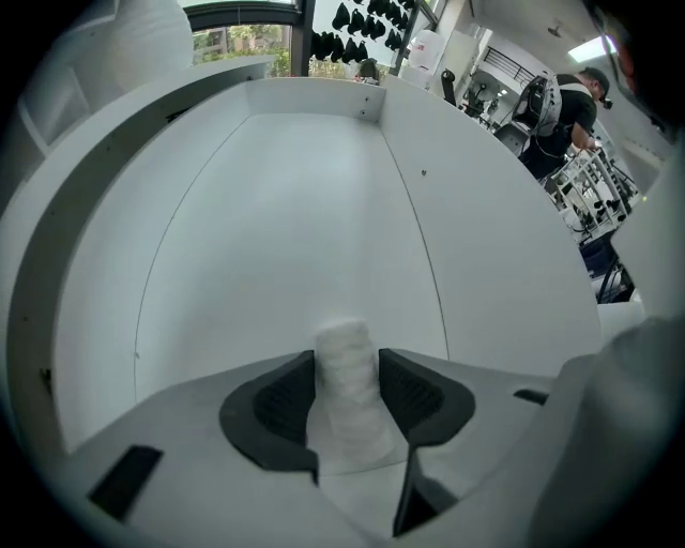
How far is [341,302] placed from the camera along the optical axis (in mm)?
123

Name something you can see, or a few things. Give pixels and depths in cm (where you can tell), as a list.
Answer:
- person (565, 108)
- drawer floor (290, 234): 13.9 cm

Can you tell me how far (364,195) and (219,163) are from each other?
8.02 inches

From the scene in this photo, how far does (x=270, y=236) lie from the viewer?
13.5 cm

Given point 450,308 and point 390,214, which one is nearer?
point 450,308

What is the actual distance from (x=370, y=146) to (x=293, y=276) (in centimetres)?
25.0

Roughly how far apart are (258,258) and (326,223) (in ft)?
0.228

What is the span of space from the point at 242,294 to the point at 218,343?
0.041 m

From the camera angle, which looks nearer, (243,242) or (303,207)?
(243,242)

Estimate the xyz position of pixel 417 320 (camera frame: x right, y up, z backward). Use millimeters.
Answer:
(62, -39, -125)

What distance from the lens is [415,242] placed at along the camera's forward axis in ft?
0.513

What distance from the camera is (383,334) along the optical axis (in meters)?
0.118

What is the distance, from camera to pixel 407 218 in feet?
0.551

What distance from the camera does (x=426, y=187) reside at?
149 mm

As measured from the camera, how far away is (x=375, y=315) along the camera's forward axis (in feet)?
0.402

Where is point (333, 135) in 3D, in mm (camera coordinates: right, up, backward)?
(-17, 233, -225)

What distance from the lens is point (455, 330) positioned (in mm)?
113

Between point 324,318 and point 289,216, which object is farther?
point 289,216
